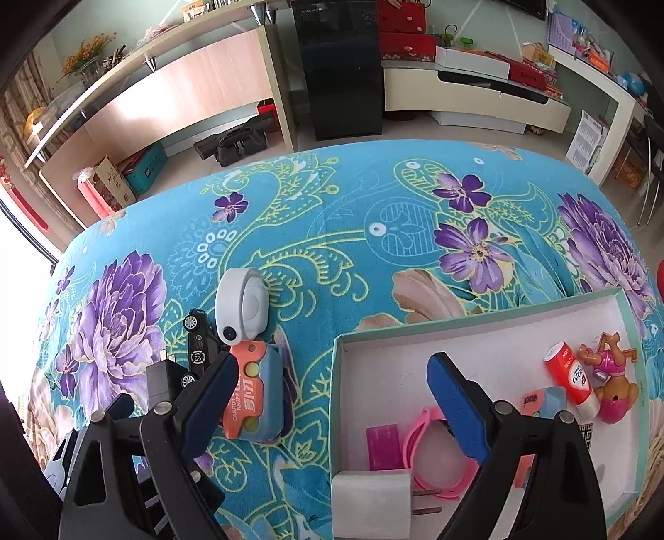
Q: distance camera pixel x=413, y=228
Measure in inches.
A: around 8.4 in
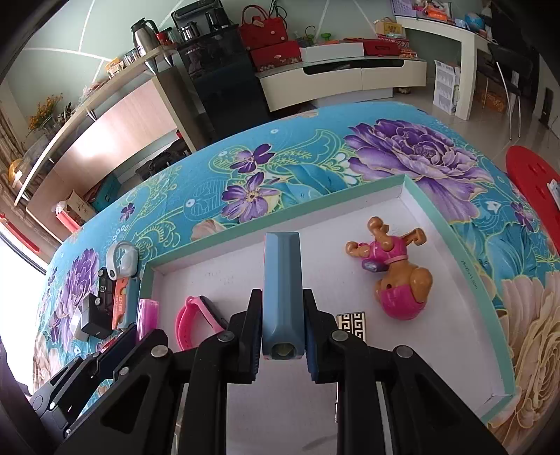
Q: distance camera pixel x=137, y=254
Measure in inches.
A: around 10.2 in
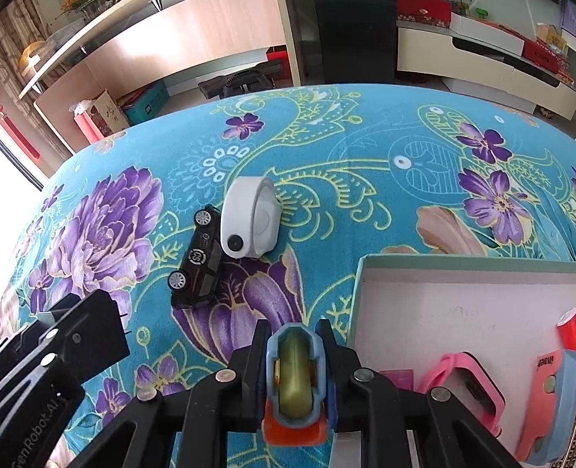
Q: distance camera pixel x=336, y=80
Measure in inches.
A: around 39.4 in
